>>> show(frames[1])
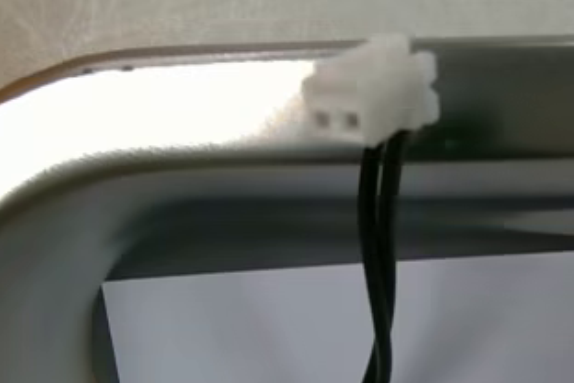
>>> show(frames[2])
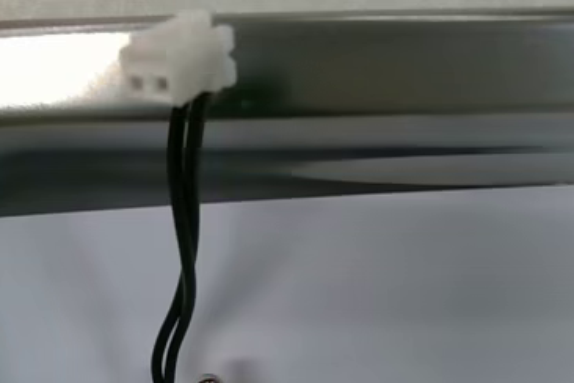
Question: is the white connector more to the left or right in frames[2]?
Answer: left

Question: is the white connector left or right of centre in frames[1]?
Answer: right

